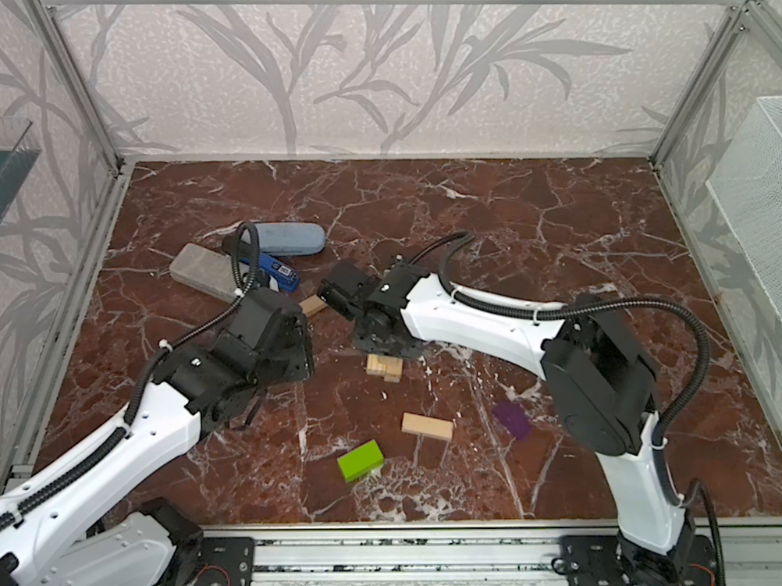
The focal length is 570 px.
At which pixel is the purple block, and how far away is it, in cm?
(519, 423), 87.9 cm
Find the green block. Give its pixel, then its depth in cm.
(364, 459), 82.6 cm
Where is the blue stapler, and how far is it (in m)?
(240, 250), 1.039 m
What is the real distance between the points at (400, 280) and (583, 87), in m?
0.710
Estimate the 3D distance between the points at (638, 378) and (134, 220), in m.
0.941
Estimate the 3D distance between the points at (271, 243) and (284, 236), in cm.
2.7
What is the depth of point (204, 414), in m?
0.546
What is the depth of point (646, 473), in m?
0.573
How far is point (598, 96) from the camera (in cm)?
117.0
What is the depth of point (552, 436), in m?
0.868
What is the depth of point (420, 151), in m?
1.278
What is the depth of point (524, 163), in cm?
124.5
